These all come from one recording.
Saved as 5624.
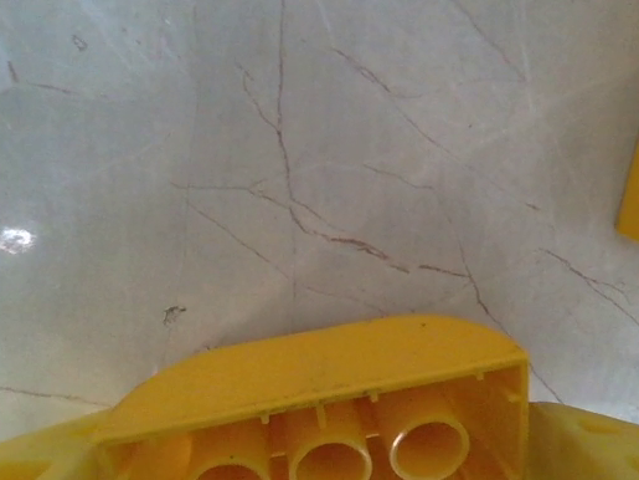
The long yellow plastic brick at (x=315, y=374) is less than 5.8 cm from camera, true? no
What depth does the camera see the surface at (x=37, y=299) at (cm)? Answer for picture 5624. 8.3
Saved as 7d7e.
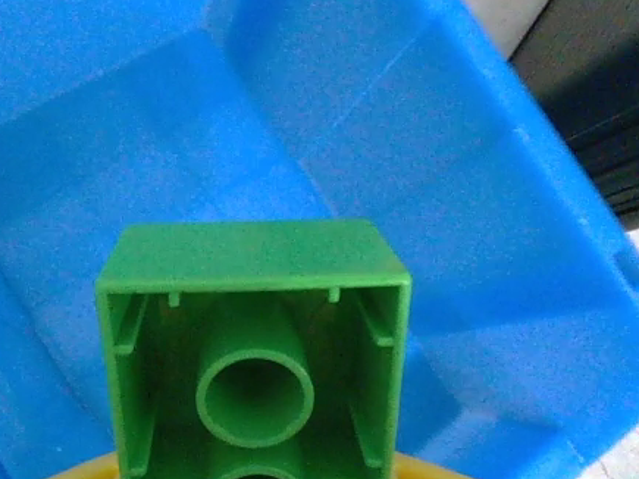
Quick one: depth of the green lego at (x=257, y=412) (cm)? 7.0
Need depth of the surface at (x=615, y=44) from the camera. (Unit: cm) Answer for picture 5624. 8.1
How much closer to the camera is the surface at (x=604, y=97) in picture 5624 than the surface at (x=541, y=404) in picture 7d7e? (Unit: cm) 12.5
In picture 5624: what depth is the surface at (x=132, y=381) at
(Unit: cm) 9.0
